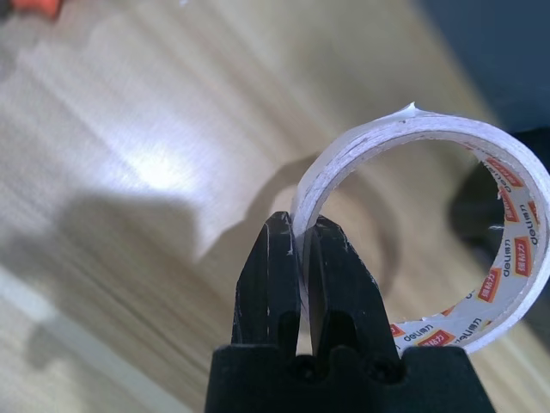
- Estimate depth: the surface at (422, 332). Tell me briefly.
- Maybe 147 millimetres.
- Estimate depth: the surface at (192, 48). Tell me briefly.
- Maybe 157 millimetres.
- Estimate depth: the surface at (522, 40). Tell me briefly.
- Maybe 182 millimetres.
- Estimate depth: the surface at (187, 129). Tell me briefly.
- Maybe 154 millimetres.
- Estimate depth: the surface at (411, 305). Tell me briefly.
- Maybe 195 millimetres.
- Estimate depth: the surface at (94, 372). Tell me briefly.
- Maybe 134 millimetres.
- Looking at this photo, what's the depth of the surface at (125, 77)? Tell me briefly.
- The depth is 145 millimetres.
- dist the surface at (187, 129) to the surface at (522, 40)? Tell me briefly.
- Estimated: 183 millimetres.
